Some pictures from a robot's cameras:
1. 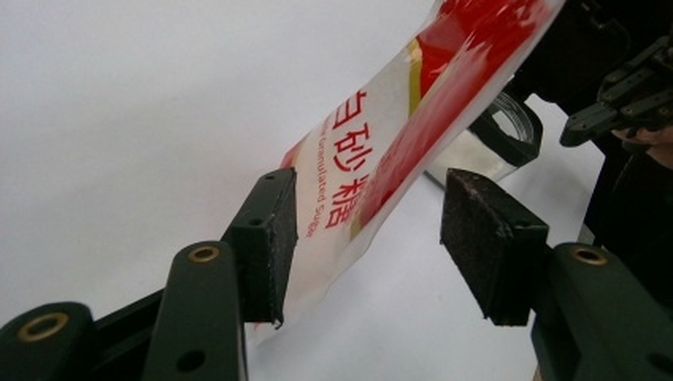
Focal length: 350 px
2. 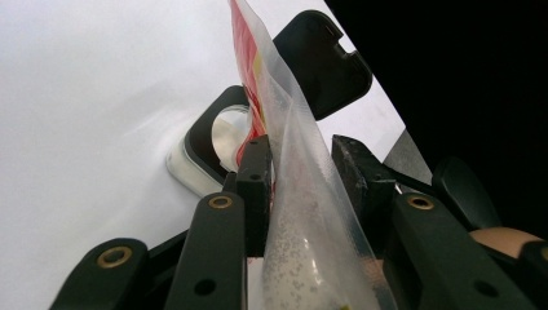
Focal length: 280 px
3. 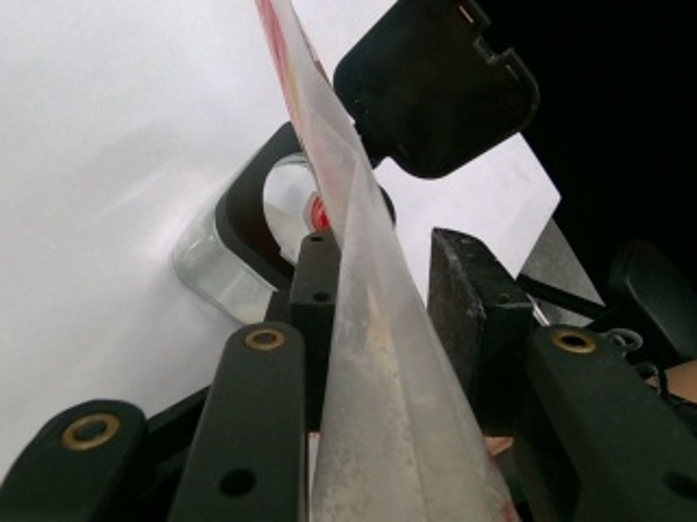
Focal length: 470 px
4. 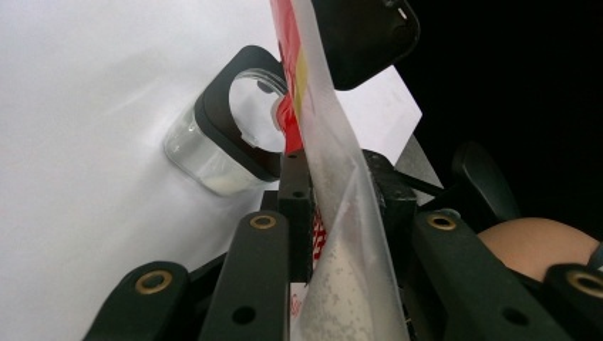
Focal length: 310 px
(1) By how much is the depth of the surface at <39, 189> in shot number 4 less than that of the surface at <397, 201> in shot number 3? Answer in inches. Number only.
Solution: 7.0
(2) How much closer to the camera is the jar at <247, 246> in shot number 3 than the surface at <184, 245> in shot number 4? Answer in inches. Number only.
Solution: 1.4
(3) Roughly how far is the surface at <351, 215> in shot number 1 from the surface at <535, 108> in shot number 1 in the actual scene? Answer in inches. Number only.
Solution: 19.3
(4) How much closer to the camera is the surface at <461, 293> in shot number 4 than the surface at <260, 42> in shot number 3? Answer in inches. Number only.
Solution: 10.4
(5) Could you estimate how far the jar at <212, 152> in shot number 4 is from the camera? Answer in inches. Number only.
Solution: 7.8
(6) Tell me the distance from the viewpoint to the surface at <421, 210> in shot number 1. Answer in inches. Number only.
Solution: 12.1
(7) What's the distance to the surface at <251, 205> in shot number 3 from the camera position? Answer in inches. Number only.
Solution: 7.6
